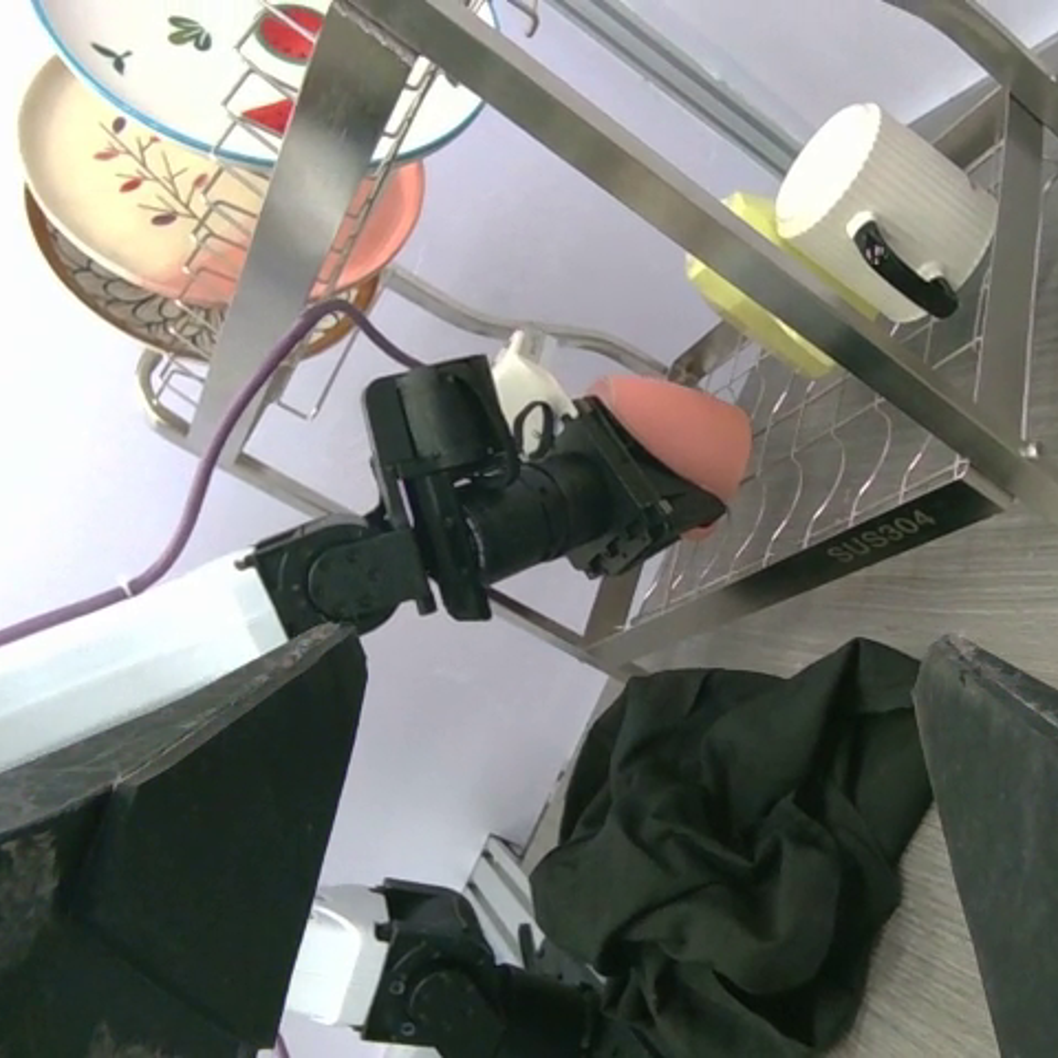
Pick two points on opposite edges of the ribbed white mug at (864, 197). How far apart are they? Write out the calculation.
True size ≈ 12.1 cm
Edge pixels: (800, 152), (971, 273)
Size in the image = √((971 - 800)² + (273 - 152)²) = 209 px
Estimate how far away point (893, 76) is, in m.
0.839
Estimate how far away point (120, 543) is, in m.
0.732
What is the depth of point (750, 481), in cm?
65.1
